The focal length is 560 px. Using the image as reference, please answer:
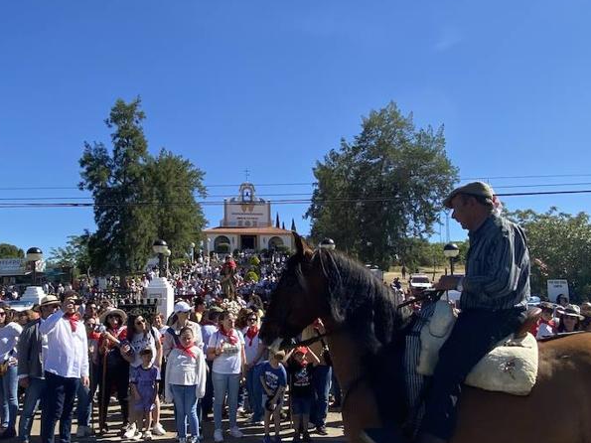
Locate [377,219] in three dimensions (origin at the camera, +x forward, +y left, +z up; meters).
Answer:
(41.97, -6.16, 0.11)

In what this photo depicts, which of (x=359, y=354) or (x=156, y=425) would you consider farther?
(x=156, y=425)

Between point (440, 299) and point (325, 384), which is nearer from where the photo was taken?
point (440, 299)

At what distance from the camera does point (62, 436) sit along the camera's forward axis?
7204 mm

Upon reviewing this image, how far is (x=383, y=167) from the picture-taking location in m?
43.2

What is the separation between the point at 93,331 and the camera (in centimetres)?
1015

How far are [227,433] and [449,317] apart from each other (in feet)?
20.3

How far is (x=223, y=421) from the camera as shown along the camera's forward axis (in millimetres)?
9421

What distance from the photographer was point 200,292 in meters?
28.5

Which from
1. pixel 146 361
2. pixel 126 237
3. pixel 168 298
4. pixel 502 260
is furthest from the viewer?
pixel 126 237

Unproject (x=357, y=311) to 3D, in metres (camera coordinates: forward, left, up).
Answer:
(3.65, -0.40, -0.59)

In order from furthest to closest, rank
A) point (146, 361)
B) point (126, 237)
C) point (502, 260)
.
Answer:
point (126, 237)
point (146, 361)
point (502, 260)

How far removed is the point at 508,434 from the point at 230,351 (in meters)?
5.91

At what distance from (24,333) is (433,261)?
53.6m

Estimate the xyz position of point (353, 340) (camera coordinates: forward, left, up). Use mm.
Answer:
(3613, -373, -773)

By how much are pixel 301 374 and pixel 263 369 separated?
859mm

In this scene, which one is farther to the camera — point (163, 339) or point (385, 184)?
point (385, 184)

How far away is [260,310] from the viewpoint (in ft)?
47.4

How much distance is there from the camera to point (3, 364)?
8.51 m

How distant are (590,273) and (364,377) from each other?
1240 inches

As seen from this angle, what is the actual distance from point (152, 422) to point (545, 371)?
6748 mm

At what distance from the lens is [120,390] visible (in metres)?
9.26

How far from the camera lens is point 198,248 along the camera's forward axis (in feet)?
190
